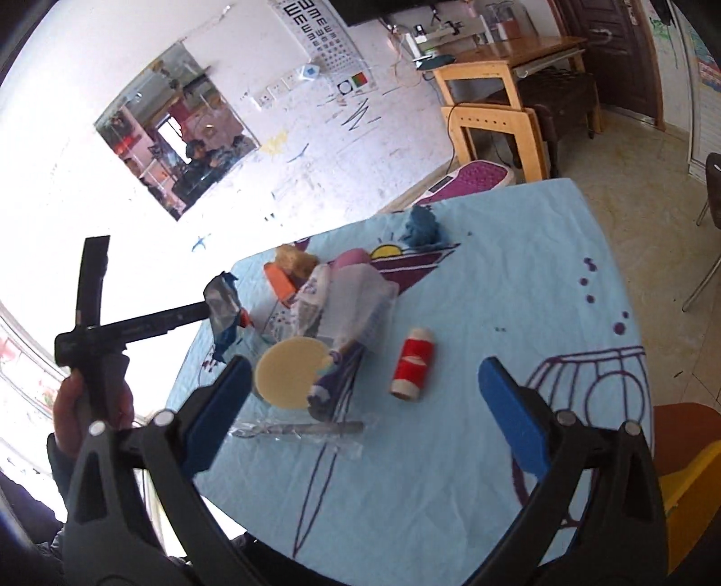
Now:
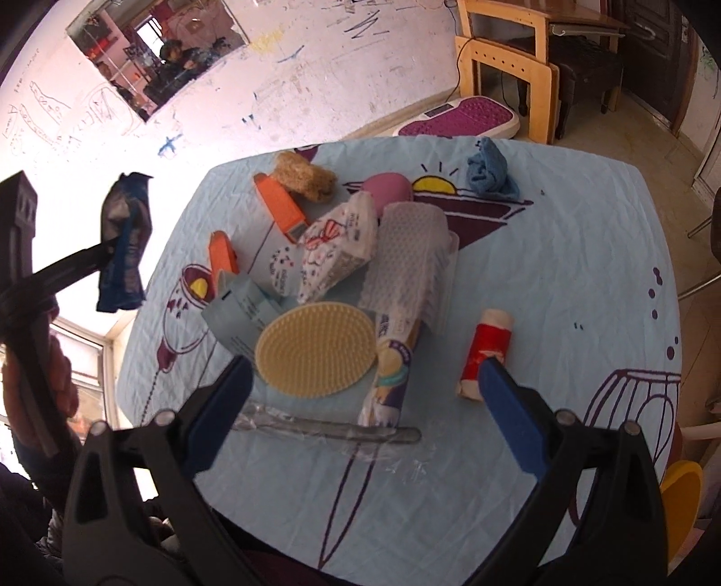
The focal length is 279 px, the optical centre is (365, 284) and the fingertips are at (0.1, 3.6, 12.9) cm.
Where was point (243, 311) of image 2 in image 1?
[249, 351]
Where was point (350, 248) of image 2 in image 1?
[308, 298]
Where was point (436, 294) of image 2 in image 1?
[375, 325]
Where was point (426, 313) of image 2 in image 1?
[358, 335]
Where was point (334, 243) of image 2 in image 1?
[301, 298]
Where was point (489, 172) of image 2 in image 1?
[416, 231]
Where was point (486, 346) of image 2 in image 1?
[406, 353]
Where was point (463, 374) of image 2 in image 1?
[392, 377]
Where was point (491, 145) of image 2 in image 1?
[419, 209]
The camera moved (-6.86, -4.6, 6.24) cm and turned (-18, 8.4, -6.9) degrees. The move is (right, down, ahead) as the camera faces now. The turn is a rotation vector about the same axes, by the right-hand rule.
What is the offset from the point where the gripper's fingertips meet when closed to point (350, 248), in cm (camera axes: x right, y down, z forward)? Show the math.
Same point in image 1: (308, 298)
Lens distortion: small
With the camera's turn undone = (308, 298) rotated by (18, -8.4, 6.9) degrees = (264, 197)
Parallax in x = 264 − 350 = -86 px
Pixels from centre = 264 − 365 = -101 px
Depth = (focal length × move right − pixels from centre × move ahead) ÷ parallax = (279 × (-6.86) − (-101) × 6.24) ÷ (-86) = (-1913.94 − (-630.24)) ÷ (-86) = -1283.7 ÷ (-86) = 14.9 cm
Right of the camera = (x − centre x) × depth ÷ focal length = (350 − 365) × 14.9 ÷ 279 = -0.8 cm
Down from the camera = (y − centre y) × depth ÷ focal length = (248 − 284) × 14.9 ÷ 279 = -1.9 cm
Offset = (right, down, depth) − fingertips = (-0.8, -1.9, 14.9) − (0.1, 3.6, 12.9) = (-0.9, -5.5, 2.0) cm
Between the fingers? no
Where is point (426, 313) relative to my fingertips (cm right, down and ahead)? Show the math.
Same point in image 1: (358, 335)
Lens distortion: small
With the camera's turn undone = (358, 335) rotated by (18, -8.4, 6.9) degrees = (316, 243)
Parallax in x = 316 − 426 = -110 px
Pixels from centre = 316 − 365 = -49 px
Depth = (focal length × move right − pixels from centre × move ahead) ÷ parallax = (279 × (-6.86) − (-49) × 6.24) ÷ (-110) = (-1913.94 − (-305.76)) ÷ (-110) = -1608.18 ÷ (-110) = 14.6 cm
Right of the camera = (x − centre x) × depth ÷ focal length = (426 − 365) × 14.6 ÷ 279 = 3.2 cm
Down from the camera = (y − centre y) × depth ÷ focal length = (313 − 284) × 14.6 ÷ 279 = 1.5 cm
Offset = (right, down, depth) − fingertips = (3.2, 1.5, 14.6) − (0.1, 3.6, 12.9) = (3.1, -2.1, 1.7) cm
Between the fingers? no
